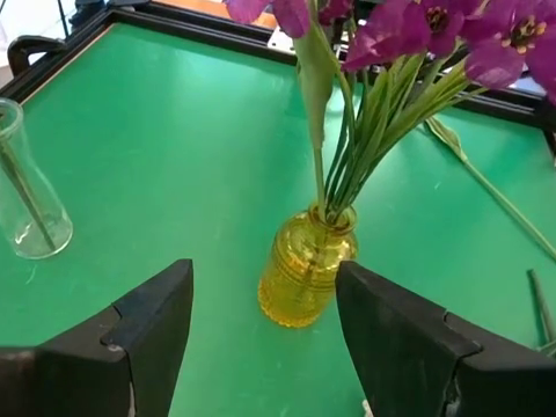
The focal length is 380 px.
Q1. Before grasping the yellow vase, should you move the gripper right?
[A] No [B] Yes
A1. B

Q2. How much reach is still needed along the approach axis to get level with the yellow vase?
[A] 0.33 meters [B] 0.21 meters [C] 0.14 meters
A2. C

